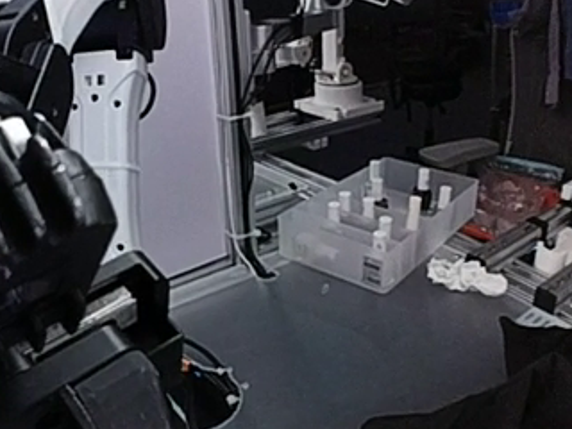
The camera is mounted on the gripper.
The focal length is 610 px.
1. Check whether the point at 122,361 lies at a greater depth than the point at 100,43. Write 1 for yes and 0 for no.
0
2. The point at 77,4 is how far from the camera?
~32.7 centimetres.
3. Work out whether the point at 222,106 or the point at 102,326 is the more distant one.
The point at 222,106.
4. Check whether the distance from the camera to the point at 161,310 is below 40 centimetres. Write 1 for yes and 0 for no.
1
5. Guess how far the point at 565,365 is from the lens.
~41.4 centimetres.
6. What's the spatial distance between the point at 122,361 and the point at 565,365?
~38.3 centimetres.
